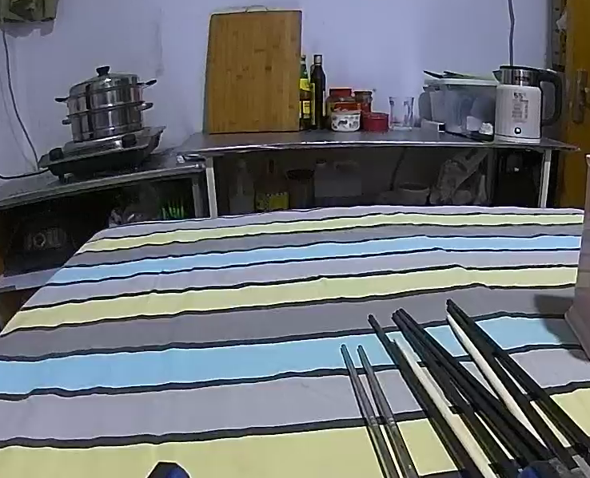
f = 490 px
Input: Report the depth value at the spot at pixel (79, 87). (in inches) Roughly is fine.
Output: Relative to the camera, the spot at pixel (79, 87) sits at a depth of 52 inches.
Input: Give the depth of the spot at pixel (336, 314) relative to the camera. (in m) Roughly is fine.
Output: The spot at pixel (336, 314) appears at a camera distance of 0.39 meters.
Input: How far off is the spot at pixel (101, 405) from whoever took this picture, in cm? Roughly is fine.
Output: From the lens, the spot at pixel (101, 405) is about 29 centimeters away.
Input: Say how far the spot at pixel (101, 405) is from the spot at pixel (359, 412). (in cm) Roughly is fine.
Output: The actual distance between the spot at pixel (101, 405) and the spot at pixel (359, 412) is close to 17 centimeters.
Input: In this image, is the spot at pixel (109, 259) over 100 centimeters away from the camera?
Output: no
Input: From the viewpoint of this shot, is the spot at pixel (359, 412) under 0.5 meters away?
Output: yes
